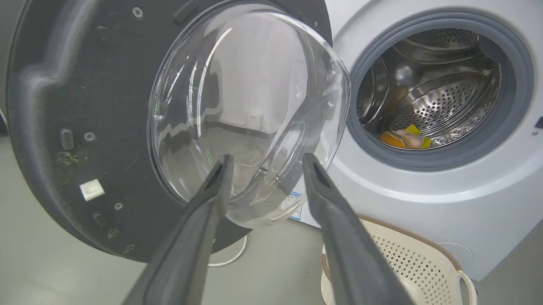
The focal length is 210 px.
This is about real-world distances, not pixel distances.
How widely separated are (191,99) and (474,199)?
2.052ft

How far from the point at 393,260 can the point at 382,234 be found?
89 mm

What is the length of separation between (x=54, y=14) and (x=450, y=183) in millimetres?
699

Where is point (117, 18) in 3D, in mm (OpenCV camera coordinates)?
(-122, -103, 159)

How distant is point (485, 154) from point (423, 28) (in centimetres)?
30.6

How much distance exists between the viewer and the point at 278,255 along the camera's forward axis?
64.3 centimetres

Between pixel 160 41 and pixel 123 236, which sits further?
pixel 123 236

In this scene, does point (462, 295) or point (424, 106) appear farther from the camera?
point (424, 106)

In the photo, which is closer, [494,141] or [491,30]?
[491,30]

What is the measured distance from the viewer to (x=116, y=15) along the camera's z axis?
0.158 metres

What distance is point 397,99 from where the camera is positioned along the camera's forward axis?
0.783 m

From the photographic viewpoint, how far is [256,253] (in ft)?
2.125

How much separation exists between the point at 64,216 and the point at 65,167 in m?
0.042

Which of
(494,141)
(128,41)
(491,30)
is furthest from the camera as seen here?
(494,141)

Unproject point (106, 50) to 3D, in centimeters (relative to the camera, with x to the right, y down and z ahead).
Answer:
(-13.1, -7.8, 16.0)

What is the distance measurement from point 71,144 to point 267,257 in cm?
60.7

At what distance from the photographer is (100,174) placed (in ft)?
0.594

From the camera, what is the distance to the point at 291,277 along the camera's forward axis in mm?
585

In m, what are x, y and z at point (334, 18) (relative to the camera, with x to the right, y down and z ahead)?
(0.129, -0.262, 0.412)

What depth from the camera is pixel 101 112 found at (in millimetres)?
169

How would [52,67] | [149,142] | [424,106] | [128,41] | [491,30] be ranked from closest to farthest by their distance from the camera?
[52,67] → [128,41] → [149,142] → [491,30] → [424,106]

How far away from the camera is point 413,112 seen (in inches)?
30.38

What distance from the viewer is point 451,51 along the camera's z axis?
649mm
